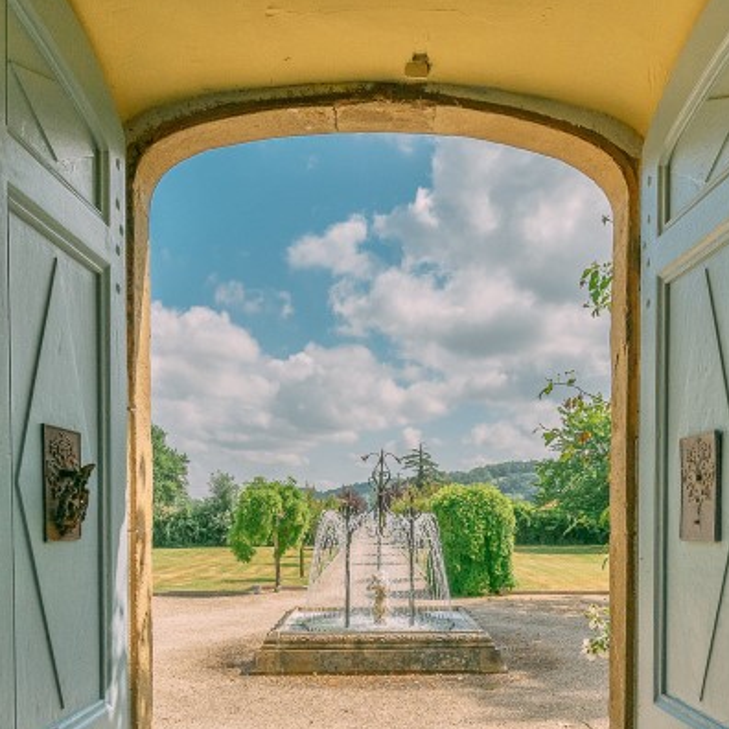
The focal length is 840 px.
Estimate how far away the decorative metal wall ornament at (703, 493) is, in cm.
209.0
